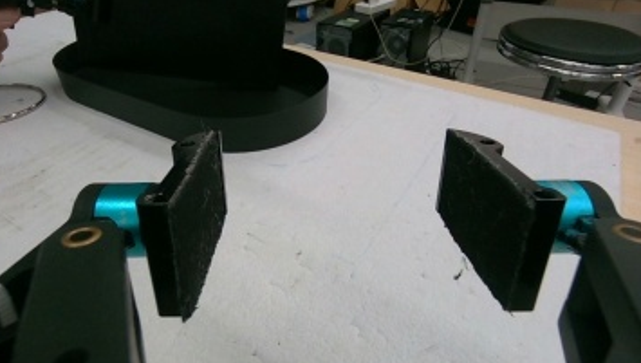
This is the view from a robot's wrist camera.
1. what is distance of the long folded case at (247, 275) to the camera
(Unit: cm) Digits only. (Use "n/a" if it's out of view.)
n/a
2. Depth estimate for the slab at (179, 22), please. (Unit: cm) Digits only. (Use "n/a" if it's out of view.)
34.9
